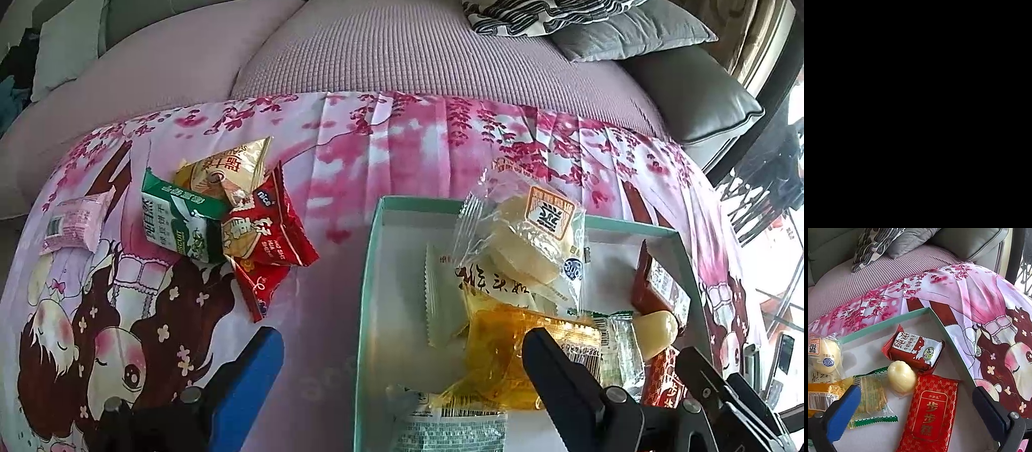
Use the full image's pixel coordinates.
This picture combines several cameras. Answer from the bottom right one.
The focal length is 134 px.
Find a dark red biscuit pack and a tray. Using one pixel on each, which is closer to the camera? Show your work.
Dark red biscuit pack: pixel (915, 354), depth ≈ 17.1 cm
Tray: pixel (964, 418), depth ≈ 13.7 cm
Comparison: 13.7 < 17.1
Answer: tray
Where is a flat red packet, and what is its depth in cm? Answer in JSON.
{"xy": [928, 418], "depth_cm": 13.8}
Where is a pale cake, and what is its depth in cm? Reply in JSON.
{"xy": [901, 377], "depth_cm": 14.9}
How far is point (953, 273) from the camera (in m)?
0.311
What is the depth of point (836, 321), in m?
0.284
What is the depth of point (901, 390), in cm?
16.1
